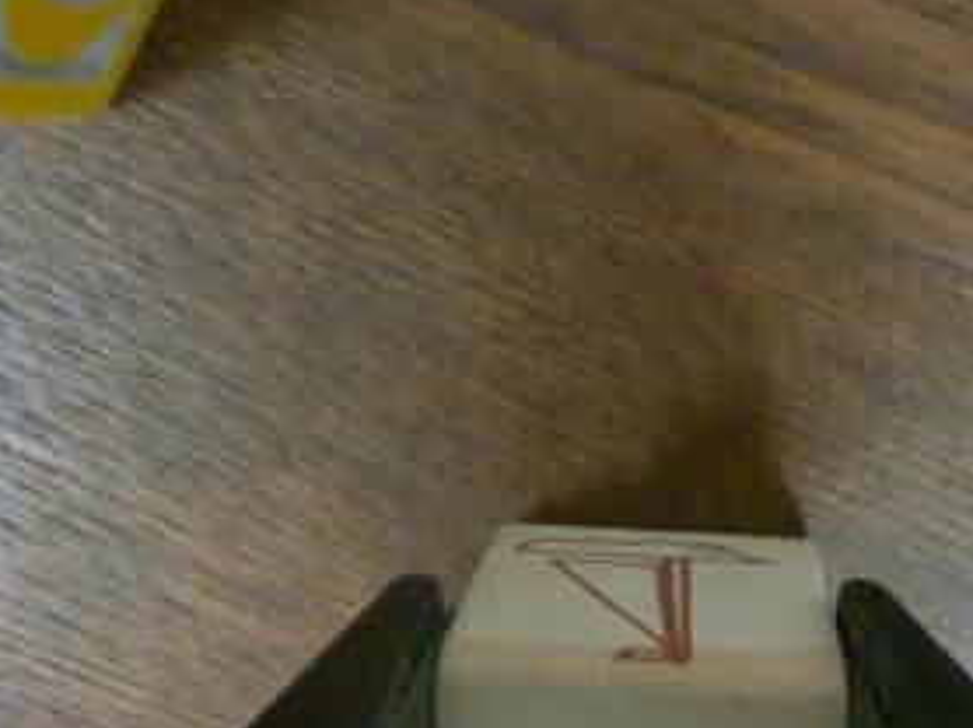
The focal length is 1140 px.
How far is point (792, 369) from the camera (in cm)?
10.9
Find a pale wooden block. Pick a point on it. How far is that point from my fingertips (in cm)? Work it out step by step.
Where the fingertips would meet: at (628, 637), depth: about 9.5 cm
Pale wooden block: at (645, 656), depth: about 8.0 cm
Ahead = object depth - fingertip depth = 8.0 - 9.5 = -1.5 cm
Right of the fingertips: about 0.1 cm
Down from the fingertips: about -0.4 cm
Straight-line distance = sqrt(ahead^2 + right^2 + down^2) = sqrt((-1.5)^2 + 0.1^2 + (-0.4)^2) = 1.6 cm
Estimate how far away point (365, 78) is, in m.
0.11
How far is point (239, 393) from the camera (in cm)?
11.3
